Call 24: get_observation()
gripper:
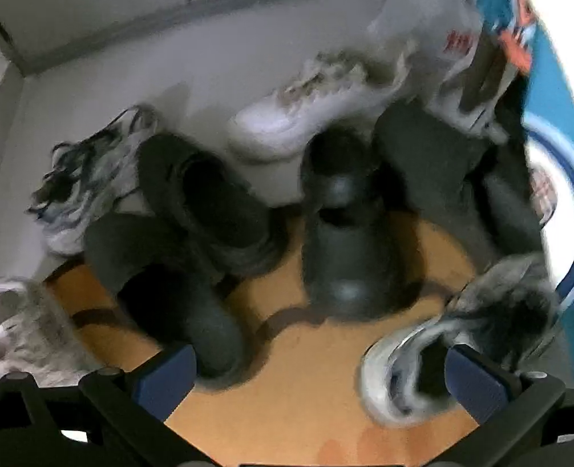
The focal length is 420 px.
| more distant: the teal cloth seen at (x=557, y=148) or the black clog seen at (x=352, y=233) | the black clog |
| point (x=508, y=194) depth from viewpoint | 0.461 m |
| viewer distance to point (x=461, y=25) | 0.505 m |
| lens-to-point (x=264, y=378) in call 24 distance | 0.457 m |
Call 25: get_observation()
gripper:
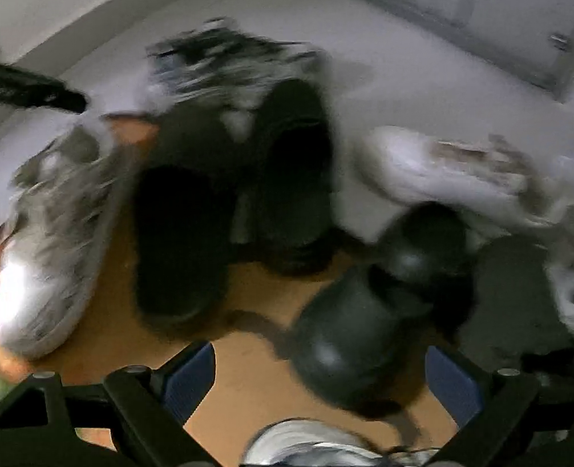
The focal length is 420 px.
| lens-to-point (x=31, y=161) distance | 0.403 m |
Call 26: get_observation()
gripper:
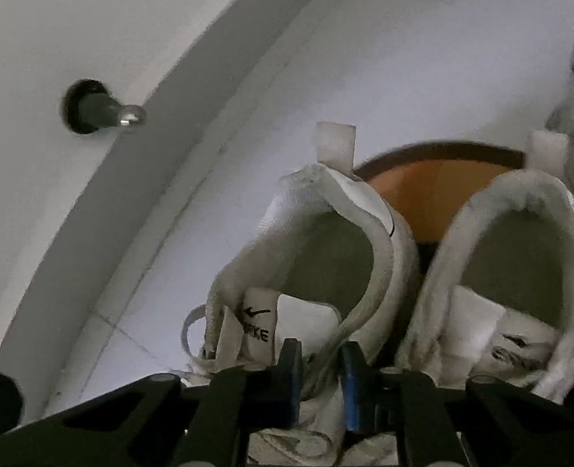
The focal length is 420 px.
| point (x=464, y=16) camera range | 0.384 m |
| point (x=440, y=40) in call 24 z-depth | 0.541 m |
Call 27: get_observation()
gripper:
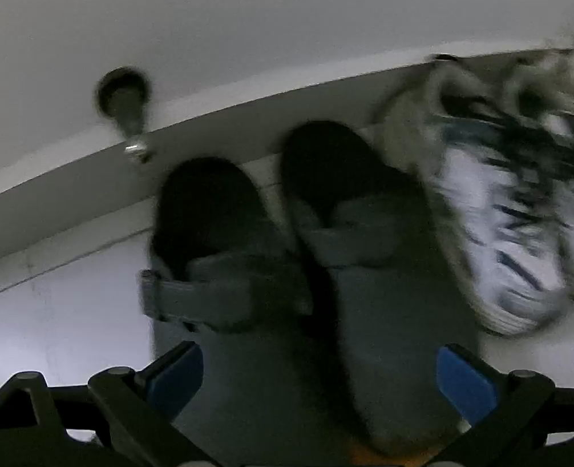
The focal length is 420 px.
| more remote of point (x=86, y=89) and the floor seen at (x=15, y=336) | the floor seen at (x=15, y=336) |
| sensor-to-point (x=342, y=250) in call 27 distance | 0.268 m |
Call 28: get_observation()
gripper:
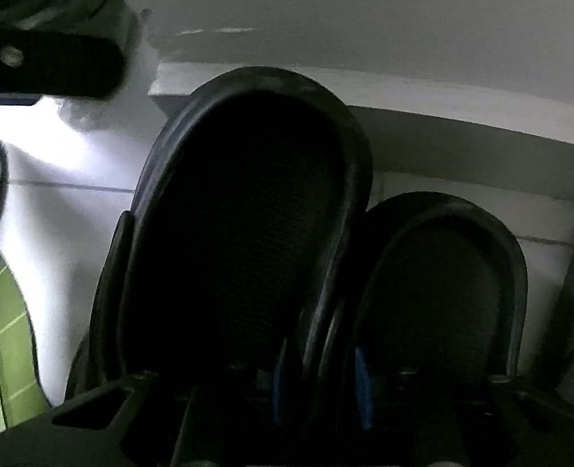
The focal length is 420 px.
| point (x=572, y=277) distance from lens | 0.222 m |
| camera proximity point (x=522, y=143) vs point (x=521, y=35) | point (x=521, y=35) |
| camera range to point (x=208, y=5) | 0.167 m |
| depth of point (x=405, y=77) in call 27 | 0.402 m |
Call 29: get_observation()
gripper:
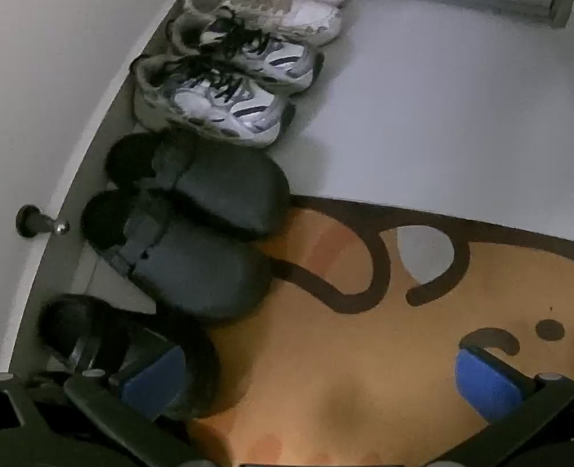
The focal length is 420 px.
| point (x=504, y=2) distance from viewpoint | 0.699 m |
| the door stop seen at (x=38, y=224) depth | 0.466 m |
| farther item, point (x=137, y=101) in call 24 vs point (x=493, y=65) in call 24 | point (x=137, y=101) in call 24 |
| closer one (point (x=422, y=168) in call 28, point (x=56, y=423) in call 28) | point (x=56, y=423) in call 28 |
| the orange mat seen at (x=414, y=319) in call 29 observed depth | 0.484 m |
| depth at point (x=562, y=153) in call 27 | 0.304 m |
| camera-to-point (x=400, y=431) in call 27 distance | 0.244 m |
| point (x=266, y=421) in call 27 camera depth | 0.232 m |
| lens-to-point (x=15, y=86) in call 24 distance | 0.777 m |
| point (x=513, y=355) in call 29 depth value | 0.447 m |
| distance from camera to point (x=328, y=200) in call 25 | 0.429 m |
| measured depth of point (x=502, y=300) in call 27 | 0.300 m |
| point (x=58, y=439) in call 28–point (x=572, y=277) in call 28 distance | 0.273 m |
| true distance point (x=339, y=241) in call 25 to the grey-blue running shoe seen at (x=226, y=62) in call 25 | 0.258 m |
